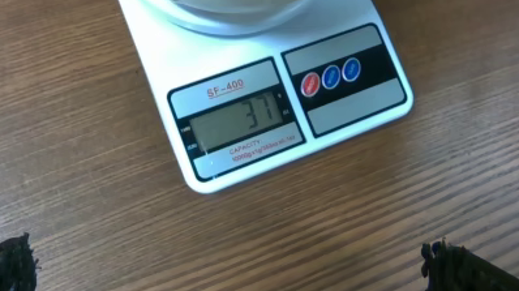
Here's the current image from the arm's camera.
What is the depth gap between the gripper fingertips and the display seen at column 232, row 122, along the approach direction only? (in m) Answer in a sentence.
In the gripper's forward direction, the gap from the tips to the display seen at column 232, row 122 measures 0.148 meters.
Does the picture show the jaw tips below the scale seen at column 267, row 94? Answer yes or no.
Yes.
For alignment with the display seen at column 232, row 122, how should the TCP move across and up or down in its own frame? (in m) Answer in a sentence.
The alignment correction needed for the display seen at column 232, row 122 in the end effector's frame is 0.005 meters to the left and 0.040 meters down.
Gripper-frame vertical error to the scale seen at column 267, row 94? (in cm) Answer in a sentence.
The up/down offset of the scale seen at column 267, row 94 from the tool axis, in the tool frame, is 2.8 centimeters down.
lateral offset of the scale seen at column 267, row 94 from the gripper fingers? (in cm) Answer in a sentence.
To be in line with the scale seen at column 267, row 94, the fingertips should slide 1.6 centimeters to the right.
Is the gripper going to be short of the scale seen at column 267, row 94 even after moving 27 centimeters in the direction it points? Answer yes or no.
no
